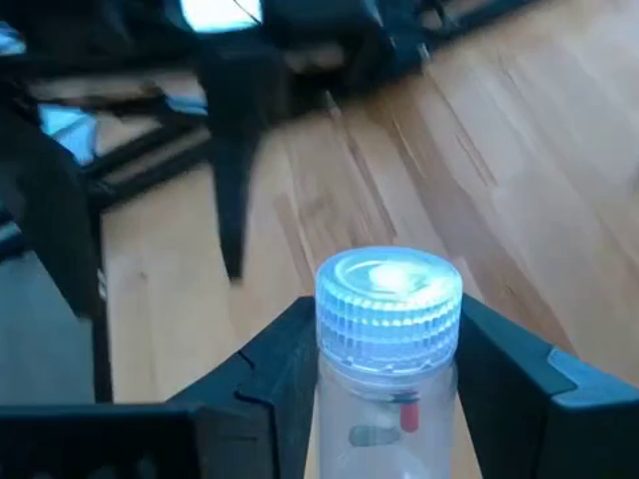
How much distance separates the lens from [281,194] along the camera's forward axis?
45.1cm

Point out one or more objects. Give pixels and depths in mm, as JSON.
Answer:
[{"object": "white medicine bottle", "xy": [390, 319], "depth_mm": 81}]

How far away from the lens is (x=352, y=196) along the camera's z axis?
421 mm

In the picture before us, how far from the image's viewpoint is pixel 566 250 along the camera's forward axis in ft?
1.097

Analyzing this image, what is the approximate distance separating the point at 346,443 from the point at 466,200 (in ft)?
1.058

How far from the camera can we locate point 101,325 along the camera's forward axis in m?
0.466

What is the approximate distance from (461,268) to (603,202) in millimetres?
127

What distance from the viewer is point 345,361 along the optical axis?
8.7 centimetres

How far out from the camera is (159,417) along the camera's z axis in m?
0.035

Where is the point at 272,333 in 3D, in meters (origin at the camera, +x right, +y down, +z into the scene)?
(-0.009, 0.018, 0.083)

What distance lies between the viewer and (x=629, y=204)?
331 mm

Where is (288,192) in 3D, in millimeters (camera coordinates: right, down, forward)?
(-32, -49, 450)

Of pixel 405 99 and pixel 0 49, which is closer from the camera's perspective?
pixel 0 49

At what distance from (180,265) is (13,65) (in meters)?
0.340

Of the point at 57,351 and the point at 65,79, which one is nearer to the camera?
the point at 65,79

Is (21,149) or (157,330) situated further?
(157,330)

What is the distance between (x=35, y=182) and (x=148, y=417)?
0.453ft

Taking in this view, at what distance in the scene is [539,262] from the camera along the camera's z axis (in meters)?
0.339
